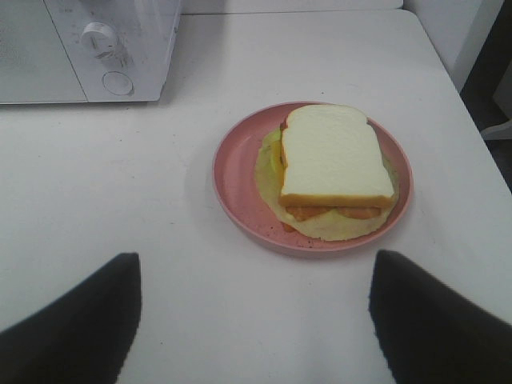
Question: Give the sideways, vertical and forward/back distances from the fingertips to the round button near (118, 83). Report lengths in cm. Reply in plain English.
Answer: To touch the round button near (118, 83), the robot must shift its gripper 16.2 centimetres to the left, 0.2 centimetres up and 40.7 centimetres forward.

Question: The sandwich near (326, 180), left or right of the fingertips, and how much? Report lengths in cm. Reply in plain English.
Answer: Centering the tool tip on the sandwich near (326, 180) calls for a sideways translation of 7.3 centimetres to the right.

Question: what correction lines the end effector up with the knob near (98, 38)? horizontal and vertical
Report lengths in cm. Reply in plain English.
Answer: Centering the claw on the knob near (98, 38) means moving it 16.1 centimetres to the left and 5.7 centimetres up.

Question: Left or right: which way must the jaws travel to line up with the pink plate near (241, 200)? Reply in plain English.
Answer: Relative to my fingers, the pink plate near (241, 200) is on my left.

